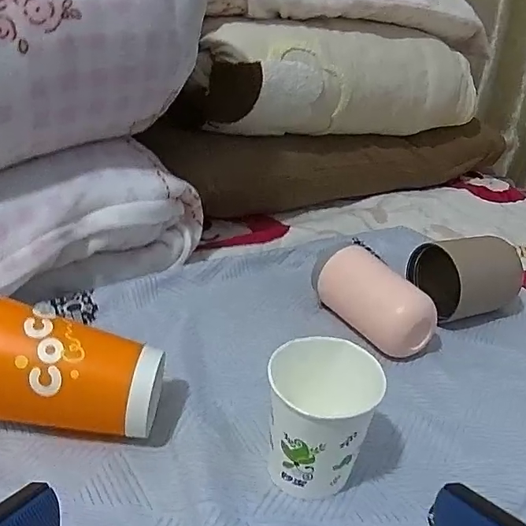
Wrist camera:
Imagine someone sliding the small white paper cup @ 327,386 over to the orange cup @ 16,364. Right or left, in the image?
left
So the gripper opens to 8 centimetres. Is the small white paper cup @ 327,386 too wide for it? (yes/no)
no
